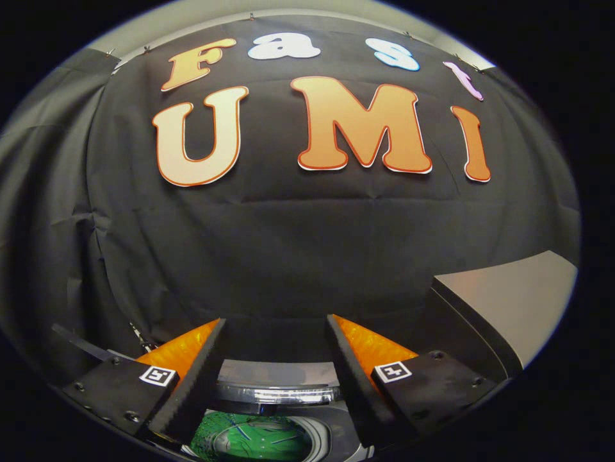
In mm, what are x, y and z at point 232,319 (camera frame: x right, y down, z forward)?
(-221, 310, 555)

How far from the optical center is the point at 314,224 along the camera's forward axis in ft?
1.61

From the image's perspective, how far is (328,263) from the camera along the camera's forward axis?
0.51m

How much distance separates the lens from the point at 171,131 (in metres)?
0.44

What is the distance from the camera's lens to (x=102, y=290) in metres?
0.40

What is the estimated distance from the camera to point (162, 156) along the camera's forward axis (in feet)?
1.48

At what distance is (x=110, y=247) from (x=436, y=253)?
0.96m

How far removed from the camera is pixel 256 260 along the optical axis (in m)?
0.51

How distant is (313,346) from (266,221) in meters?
0.46

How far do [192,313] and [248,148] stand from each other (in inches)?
23.43

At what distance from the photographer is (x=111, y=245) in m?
0.43

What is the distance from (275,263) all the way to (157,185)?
0.42 metres

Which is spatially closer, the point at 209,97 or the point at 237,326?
the point at 209,97

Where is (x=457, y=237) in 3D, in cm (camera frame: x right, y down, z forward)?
(44.6, 1.4, 50.2)

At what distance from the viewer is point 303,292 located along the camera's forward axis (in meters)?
0.53

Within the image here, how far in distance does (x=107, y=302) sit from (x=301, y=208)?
2.348 ft

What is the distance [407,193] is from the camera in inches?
18.73

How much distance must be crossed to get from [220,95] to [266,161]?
0.28 meters

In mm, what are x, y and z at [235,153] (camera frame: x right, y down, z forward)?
(-167, -217, 455)
